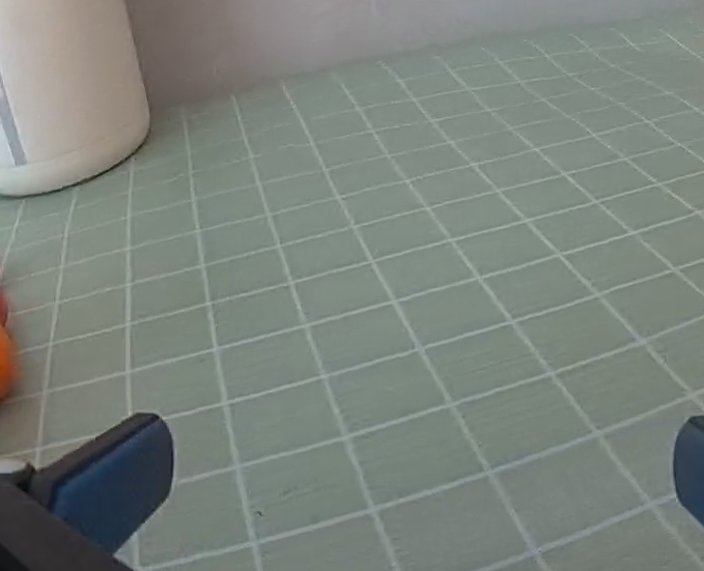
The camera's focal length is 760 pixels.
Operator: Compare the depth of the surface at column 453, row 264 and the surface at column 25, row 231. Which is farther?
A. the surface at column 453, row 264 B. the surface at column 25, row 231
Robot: B
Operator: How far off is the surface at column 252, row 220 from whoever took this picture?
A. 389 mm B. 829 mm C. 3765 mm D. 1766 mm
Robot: A
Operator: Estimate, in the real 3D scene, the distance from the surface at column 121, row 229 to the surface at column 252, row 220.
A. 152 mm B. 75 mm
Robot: B
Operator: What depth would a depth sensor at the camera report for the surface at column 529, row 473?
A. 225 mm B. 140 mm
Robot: A
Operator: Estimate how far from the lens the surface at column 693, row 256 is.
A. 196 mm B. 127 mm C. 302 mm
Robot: C
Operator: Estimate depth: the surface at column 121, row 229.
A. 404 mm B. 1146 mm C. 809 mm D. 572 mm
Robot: A
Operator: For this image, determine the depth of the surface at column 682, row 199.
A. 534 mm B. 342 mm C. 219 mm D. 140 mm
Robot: B
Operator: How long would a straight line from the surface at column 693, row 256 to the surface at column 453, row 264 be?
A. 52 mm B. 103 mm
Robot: B
